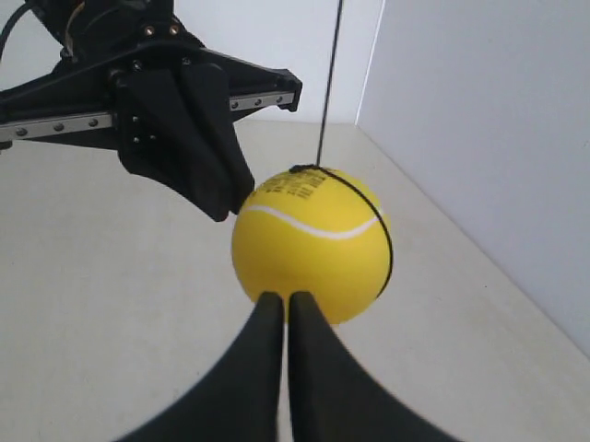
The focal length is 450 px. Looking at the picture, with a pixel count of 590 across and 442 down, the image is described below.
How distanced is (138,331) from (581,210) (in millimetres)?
428

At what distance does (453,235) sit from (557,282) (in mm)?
151

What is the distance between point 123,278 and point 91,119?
0.264 metres

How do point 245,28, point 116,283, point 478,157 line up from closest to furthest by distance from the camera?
point 116,283 < point 478,157 < point 245,28

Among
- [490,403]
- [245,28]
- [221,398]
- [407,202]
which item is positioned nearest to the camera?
[221,398]

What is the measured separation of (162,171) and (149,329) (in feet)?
0.680

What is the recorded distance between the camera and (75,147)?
679mm

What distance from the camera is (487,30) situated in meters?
0.576

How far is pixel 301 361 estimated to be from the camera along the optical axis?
0.083 meters

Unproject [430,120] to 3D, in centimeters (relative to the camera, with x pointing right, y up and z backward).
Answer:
(20.8, 12.5, -69.5)

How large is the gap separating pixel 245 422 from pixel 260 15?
0.827 meters

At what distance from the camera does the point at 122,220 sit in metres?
0.530

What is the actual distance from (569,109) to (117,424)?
0.490 metres

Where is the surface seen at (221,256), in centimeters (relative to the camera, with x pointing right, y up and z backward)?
(-7.8, -6.0, -49.5)

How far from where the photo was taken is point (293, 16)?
2.682 ft

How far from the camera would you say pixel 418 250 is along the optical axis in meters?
0.561

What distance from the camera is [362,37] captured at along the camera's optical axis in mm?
862

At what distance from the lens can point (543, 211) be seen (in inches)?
19.37

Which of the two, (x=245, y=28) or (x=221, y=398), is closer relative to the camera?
(x=221, y=398)

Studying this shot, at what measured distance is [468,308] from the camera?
1.561 feet

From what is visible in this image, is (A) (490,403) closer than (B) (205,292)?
Yes

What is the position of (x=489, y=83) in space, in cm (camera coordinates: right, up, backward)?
(24.4, 14.8, -57.3)
